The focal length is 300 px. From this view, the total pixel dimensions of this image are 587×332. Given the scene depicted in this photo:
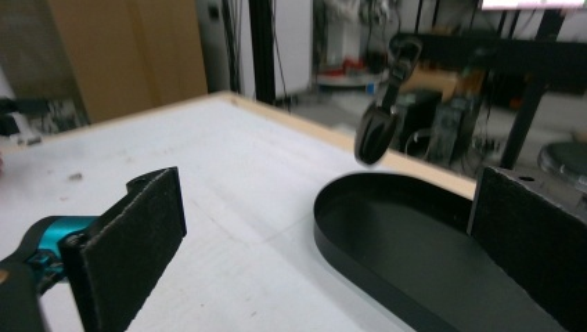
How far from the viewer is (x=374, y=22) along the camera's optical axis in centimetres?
195.4

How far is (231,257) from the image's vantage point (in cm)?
29.3

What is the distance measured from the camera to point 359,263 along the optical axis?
246 mm

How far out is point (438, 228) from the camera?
0.317 metres

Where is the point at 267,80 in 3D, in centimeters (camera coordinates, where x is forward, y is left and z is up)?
(142.7, 11.9, 40.2)

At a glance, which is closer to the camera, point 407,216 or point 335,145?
point 407,216

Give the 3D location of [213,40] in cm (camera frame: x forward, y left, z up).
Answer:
(201.6, 53.1, 84.0)

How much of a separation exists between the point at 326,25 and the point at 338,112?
711 millimetres

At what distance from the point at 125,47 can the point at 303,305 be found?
1.807 metres

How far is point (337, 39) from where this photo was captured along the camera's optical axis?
8.270 ft

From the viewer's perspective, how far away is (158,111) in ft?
2.191

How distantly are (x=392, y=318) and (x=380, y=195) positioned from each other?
163 mm

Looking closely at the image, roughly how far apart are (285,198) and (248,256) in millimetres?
98

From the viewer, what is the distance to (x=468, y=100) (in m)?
1.603

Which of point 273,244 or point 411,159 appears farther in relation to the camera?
point 411,159

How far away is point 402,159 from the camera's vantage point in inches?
17.84

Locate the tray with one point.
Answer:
[359,255]

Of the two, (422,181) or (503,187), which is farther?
(422,181)
